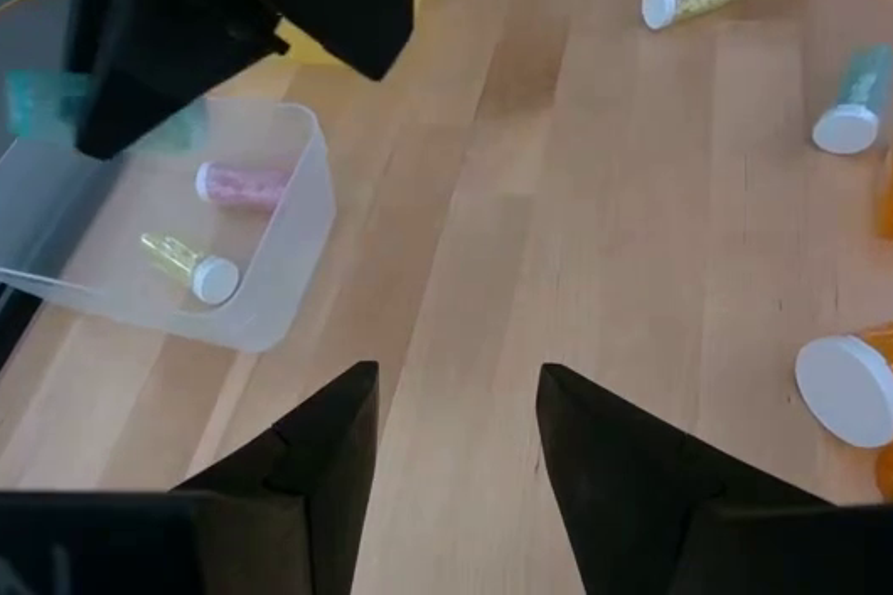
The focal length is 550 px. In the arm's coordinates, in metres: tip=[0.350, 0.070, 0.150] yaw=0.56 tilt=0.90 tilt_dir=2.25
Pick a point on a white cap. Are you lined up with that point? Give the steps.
White cap: at (846, 378)
Spot straight below the gripper: (490, 519)
Offset right in the picture: about 0.146 m
Offset up in the picture: about 0.043 m
Picture right, in the arm's axes = (cos(yaw), sin(yaw)) = (cos(0.56), sin(0.56)) = (0.847, 0.531)
Picture up, in the arm's axes = (-sin(yaw), cos(yaw)) = (-0.531, 0.847)
Move = offset right * picture right + offset up * picture up = 0.146 * (0.847, 0.531) + 0.043 * (-0.531, 0.847) = (0.101, 0.114) m
Target = tip + move = (0.350, 0.070) + (0.101, 0.114) = (0.451, 0.184) m
Length of the move = sqrt(0.101^2 + 0.114^2) = 0.152 m
Lined up (within 0.02 m)? 0.152 >= 0.02, so no
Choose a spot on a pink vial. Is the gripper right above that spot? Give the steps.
Pink vial: at (231, 187)
Spot straight below the gripper: (490, 519)
Offset right in the picture: about -0.144 m
Offset up in the picture: about 0.193 m
Picture right, in the arm's axes = (cos(yaw), sin(yaw)) = (cos(0.56), sin(0.56)) = (0.847, 0.531)
Picture up, in the arm's axes = (-sin(yaw), cos(yaw)) = (-0.531, 0.847)
Move = offset right * picture right + offset up * picture up = -0.144 * (0.847, 0.531) + 0.193 * (-0.531, 0.847) = (-0.224, 0.087) m
Target = tip + move = (0.350, 0.070) + (-0.224, 0.087) = (0.126, 0.157) m
Length of the move = sqrt((-0.224)^2 + 0.087^2) = 0.240 m
Lined up (within 0.02 m)? 0.240 >= 0.02, so no
